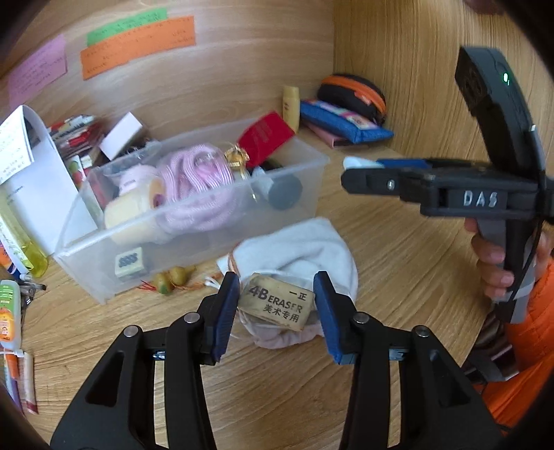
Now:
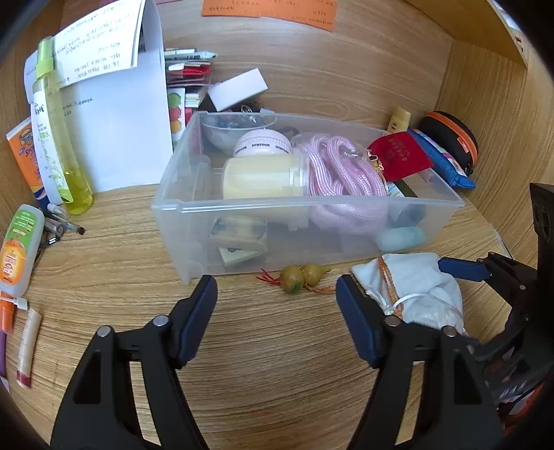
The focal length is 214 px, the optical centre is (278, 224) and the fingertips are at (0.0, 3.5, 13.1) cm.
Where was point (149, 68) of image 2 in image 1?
[47, 153]
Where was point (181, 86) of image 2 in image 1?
[75, 154]
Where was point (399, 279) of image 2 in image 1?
[242, 264]
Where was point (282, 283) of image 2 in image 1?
[157, 289]
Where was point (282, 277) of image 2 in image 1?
[155, 283]
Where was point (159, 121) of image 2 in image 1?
[67, 187]
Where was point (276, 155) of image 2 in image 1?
[136, 187]
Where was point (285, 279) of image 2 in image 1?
[156, 285]
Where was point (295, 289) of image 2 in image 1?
[165, 291]
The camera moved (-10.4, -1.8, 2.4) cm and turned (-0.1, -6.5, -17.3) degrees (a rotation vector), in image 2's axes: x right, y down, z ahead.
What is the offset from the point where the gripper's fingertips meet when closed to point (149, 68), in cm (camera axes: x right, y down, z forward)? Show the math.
In image 1: (47, 153)
Lens distortion: too large to triangulate
Estimated depth ≈ 13.1 cm
Right of the camera ≈ -12.1 cm
Down from the camera ≈ -14.6 cm
Offset = (right, down, depth) − fingertips = (-12.1, -14.6, 13.1) − (0.0, 3.5, 13.1) = (-12.1, -18.1, 0.0) cm
Between the fingers? no
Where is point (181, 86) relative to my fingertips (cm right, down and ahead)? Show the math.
In image 1: (75, 154)
Lens distortion: too large to triangulate
Estimated depth ≈ 17.5 cm
Right of the camera ≈ -10.3 cm
Down from the camera ≈ -14.8 cm
Offset = (right, down, depth) − fingertips = (-10.3, -14.8, 17.5) − (0.0, 3.5, 13.1) = (-10.3, -18.3, 4.4) cm
Between the fingers? no
